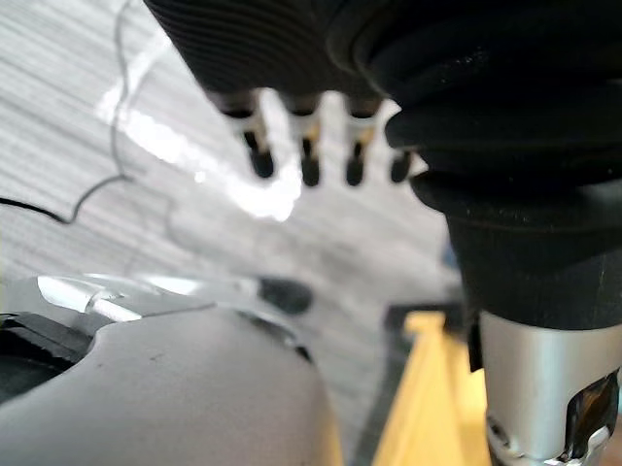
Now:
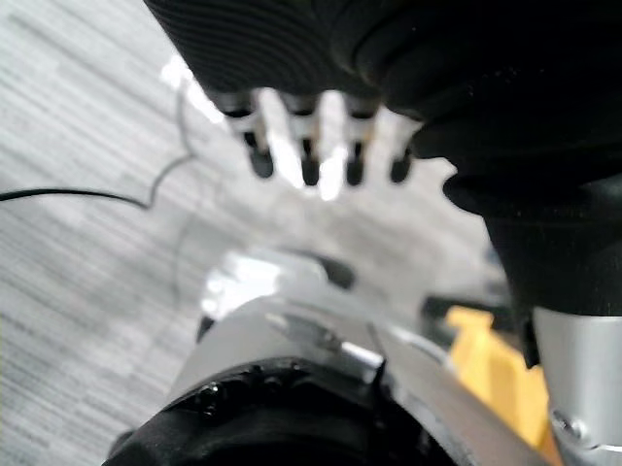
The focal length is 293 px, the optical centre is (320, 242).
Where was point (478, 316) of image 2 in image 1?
[433, 316]
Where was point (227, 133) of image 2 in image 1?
[167, 162]
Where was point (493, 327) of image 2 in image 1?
[446, 326]
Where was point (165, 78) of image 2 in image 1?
[99, 114]
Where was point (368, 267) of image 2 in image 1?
[324, 283]
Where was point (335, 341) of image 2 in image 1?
moved
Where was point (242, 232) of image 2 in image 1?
[188, 261]
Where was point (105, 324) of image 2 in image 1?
hidden
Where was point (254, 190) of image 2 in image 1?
[198, 217]
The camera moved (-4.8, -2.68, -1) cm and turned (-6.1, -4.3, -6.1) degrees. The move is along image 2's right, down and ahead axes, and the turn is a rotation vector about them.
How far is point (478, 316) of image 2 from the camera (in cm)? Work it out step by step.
Match in image 1: (433, 316)
Lens distortion: small
With the camera's turn undone = (433, 316) rotated by (6.1, 4.3, 6.1) degrees = (449, 298)
Shift in x = 449 - 478 = -29 px
Pixels from centre = 449 - 320 = 129 px
Depth = (focal length · move right - pixels from centre · move ahead) / shift = (293 · (-4.8) - 129 · (-1)) / (-29) = (-1406.4 - (-129)) / (-29) = -1277.4 / (-29) = 44.0 cm
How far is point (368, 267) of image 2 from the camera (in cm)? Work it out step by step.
Match in image 1: (324, 283)
Lens distortion: small
With the camera's turn undone = (324, 283) rotated by (6.1, 4.3, 6.1) degrees = (343, 253)
Shift in x = 343 - 368 = -25 px
Pixels from centre = 343 - 320 = 23 px
Depth = (focal length · move right - pixels from centre · move ahead) / shift = (293 · (-4.8) - 23 · (-1)) / (-25) = (-1406.4 - (-23)) / (-25) = -1383.4 / (-25) = 55.3 cm
